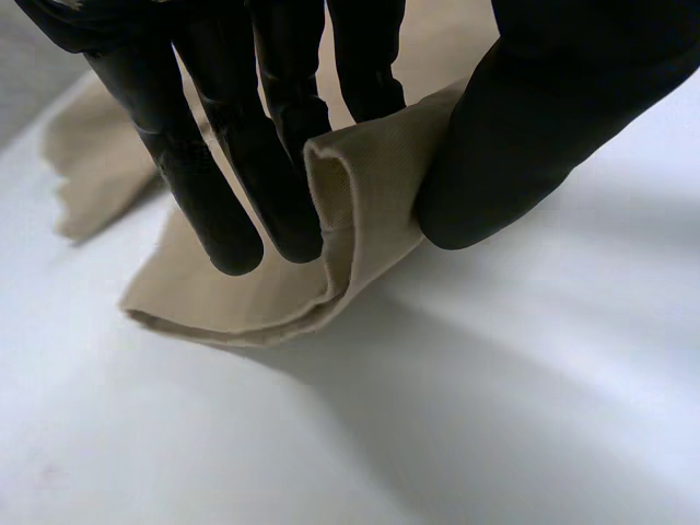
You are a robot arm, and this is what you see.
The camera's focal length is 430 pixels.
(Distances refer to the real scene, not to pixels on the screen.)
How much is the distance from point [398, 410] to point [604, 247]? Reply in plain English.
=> Taking depth into account, point [398, 410] and point [604, 247] are 12.8 cm apart.
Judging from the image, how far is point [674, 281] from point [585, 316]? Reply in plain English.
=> A string stretched from point [674, 281] to point [585, 316] would measure 4.0 cm.
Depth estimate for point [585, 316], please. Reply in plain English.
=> Measured from the camera, point [585, 316] is 19.5 cm away.
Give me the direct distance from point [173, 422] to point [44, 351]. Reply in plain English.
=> The actual distance between point [173, 422] and point [44, 351] is close to 14.5 cm.
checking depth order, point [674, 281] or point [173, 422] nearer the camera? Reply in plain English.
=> Measured from the camera, the closer of point [674, 281] and point [173, 422] is point [674, 281].
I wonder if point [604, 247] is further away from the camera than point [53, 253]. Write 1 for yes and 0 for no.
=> 0
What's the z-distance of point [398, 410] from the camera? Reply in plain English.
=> Point [398, 410] appears at a camera distance of 20.2 cm.
